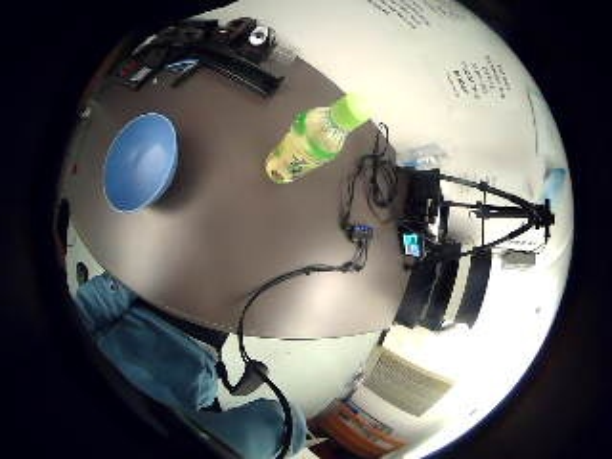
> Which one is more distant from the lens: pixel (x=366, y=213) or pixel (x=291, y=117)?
pixel (x=366, y=213)
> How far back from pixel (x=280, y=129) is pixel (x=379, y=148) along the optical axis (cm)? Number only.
17.8
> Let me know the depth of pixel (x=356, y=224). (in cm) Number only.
38.9
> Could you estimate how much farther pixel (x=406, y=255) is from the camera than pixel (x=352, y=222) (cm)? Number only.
13.3
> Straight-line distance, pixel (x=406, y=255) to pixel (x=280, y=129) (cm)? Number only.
62.5
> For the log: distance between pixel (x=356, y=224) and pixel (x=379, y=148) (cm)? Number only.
30.5
